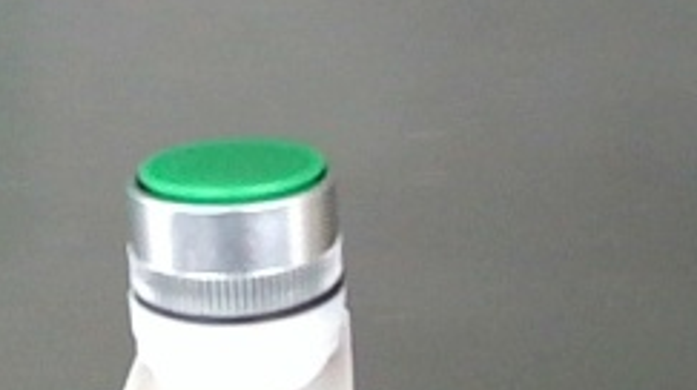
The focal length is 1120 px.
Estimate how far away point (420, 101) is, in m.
0.452
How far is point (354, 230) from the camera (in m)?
0.474
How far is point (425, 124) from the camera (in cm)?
45.5
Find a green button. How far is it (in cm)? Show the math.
Location: (225, 170)
Edges: (139, 172), (325, 172)
Size in pixels = 325 - 139 = 186 px
Real size ~ 2.4 cm
Distance from the camera = focal length * real size / size in pixels = 1120 * 2.4 / 186 = 14.5 cm
